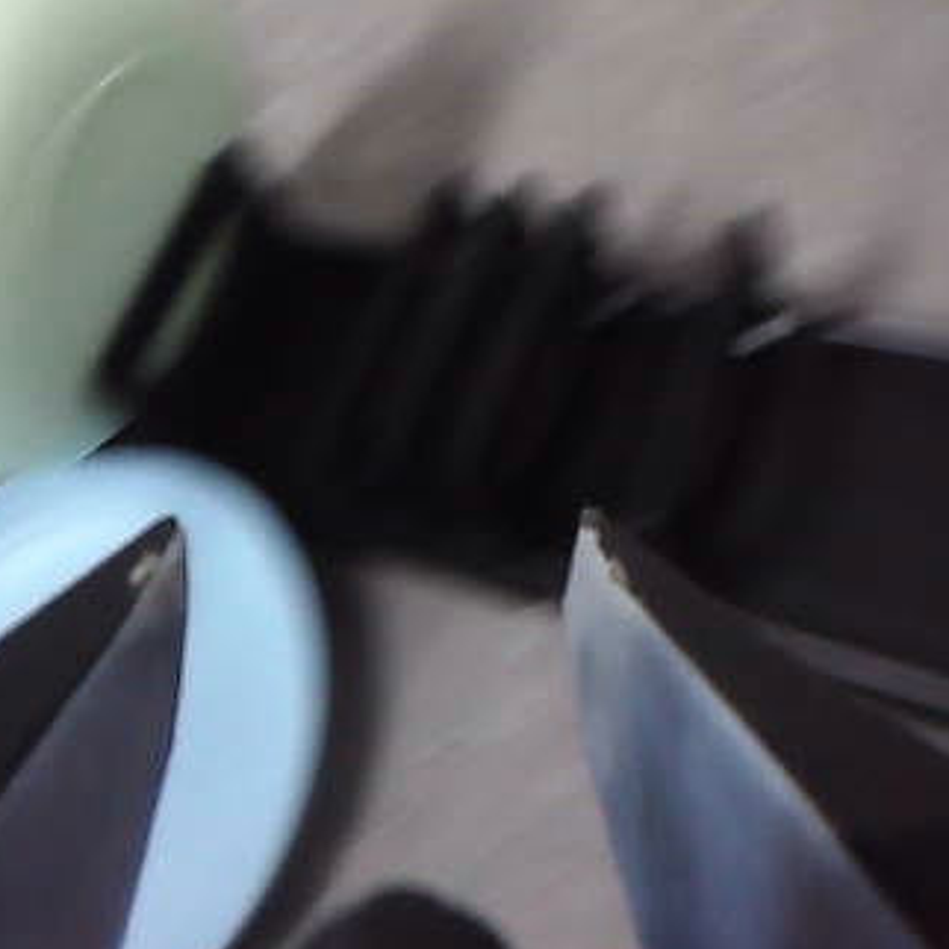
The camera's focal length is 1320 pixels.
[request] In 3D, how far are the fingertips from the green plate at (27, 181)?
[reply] About 27.6cm from the green plate at (27, 181).
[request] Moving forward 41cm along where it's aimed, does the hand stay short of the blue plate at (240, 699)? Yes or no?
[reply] no
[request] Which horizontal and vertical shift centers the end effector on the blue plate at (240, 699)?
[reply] The move is 4.6cm left and 20.4cm down.
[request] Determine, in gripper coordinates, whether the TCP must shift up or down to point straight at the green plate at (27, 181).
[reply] It's down in the gripper's frame.
